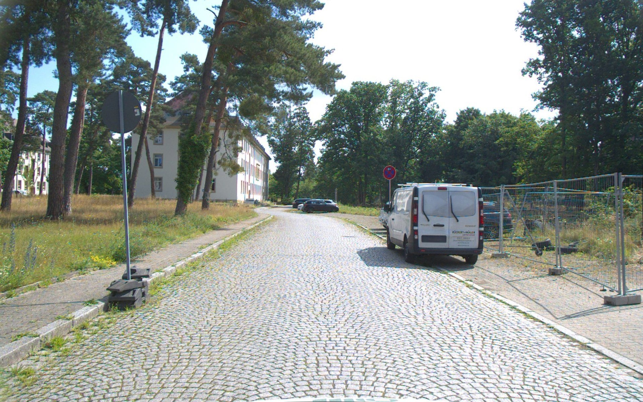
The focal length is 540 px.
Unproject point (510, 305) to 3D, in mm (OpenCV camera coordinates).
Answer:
(2820, 1569, 8293)

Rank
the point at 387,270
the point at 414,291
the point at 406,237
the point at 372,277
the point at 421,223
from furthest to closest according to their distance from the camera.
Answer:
the point at 406,237 > the point at 421,223 > the point at 387,270 > the point at 372,277 > the point at 414,291

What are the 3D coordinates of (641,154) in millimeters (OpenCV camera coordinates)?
(40209, -5254, 68982)

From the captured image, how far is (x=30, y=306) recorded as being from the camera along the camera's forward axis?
7.02 m

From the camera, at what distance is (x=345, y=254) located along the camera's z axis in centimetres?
1449

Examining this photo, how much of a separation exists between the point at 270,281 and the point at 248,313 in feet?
8.32

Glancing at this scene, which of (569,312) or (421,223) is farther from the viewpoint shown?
(421,223)

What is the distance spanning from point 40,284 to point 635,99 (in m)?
62.3

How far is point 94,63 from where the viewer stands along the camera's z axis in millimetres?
19395

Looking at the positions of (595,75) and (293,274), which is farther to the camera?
(595,75)

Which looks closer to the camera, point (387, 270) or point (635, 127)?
point (387, 270)

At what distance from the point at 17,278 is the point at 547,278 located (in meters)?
9.50

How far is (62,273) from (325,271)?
192 inches

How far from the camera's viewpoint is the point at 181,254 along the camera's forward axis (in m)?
13.6

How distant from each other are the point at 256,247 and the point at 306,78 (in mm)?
13244

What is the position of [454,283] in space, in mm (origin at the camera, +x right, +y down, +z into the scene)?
(2344, 1505, 9937)

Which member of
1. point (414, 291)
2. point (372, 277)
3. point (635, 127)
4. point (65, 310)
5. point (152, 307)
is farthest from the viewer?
point (635, 127)

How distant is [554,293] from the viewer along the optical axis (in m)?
9.12

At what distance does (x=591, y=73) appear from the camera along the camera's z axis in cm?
6346

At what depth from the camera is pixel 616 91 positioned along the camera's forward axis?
69386mm

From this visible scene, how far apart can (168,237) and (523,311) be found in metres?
11.9

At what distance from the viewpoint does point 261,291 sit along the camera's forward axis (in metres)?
8.72

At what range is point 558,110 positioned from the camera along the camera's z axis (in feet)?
213
